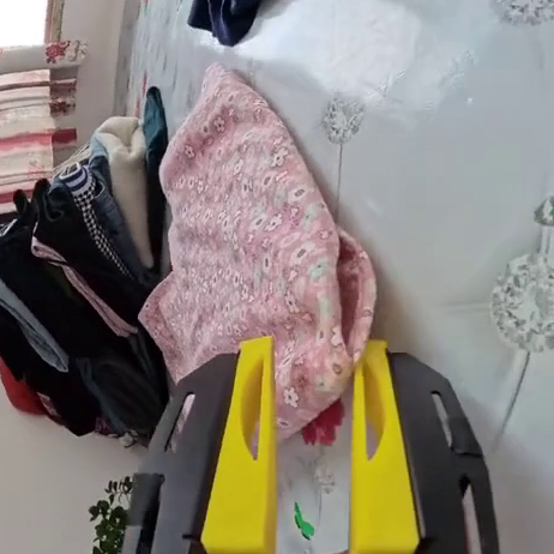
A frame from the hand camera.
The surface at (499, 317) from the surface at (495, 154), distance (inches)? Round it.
About 2 inches

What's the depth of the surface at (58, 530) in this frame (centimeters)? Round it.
About 107 centimeters

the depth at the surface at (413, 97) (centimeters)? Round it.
About 13 centimeters

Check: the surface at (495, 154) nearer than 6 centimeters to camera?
No

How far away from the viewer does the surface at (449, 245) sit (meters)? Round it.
About 0.12 meters

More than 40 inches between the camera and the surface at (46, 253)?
No

